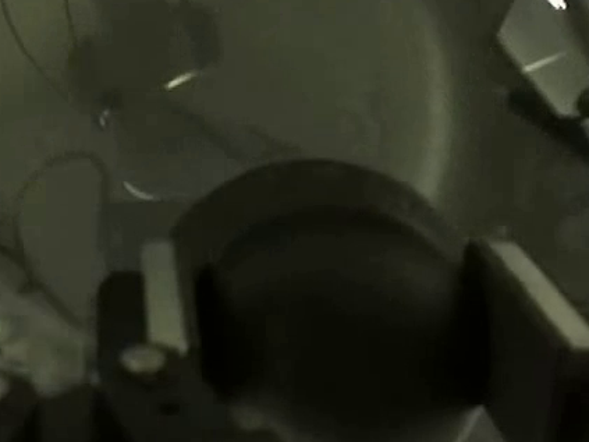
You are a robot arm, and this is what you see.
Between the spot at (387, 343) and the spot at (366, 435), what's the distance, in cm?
1.4 cm
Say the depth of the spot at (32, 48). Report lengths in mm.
204 mm
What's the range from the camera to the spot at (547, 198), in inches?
8.5 in
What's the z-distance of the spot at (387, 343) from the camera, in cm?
15.6 cm
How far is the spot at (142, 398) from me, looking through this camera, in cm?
11.8 cm
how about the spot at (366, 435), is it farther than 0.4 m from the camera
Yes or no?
no
